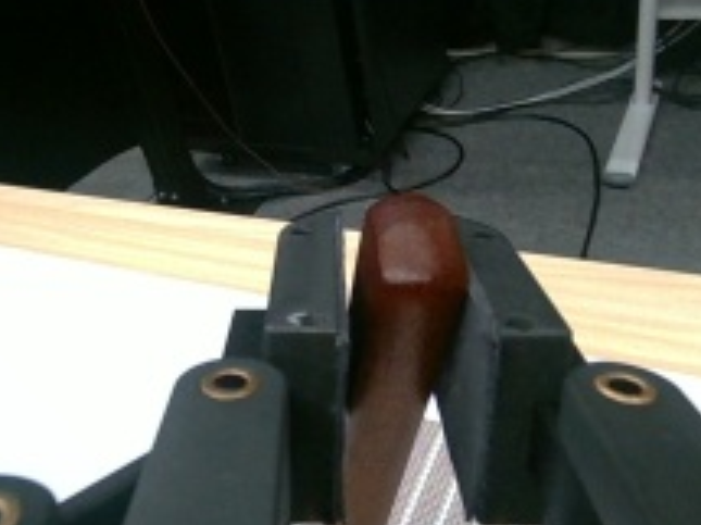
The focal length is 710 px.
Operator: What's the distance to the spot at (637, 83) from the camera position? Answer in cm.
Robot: Roughly 178.8 cm from the viewpoint.
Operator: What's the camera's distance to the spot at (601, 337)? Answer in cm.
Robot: Depth: 35.9 cm.
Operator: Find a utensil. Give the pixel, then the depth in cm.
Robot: (405, 295), 8.4 cm
